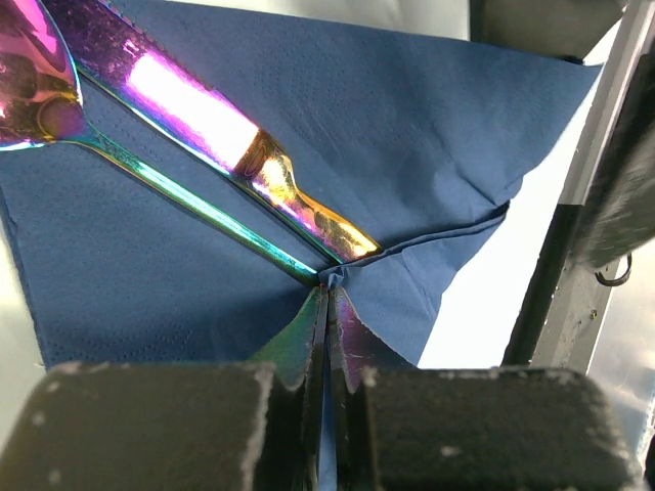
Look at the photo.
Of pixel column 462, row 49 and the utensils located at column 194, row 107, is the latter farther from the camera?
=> no
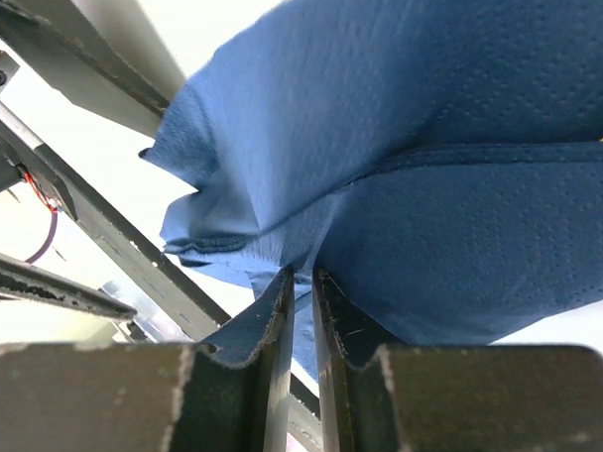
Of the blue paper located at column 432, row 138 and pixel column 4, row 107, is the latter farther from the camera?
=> yes
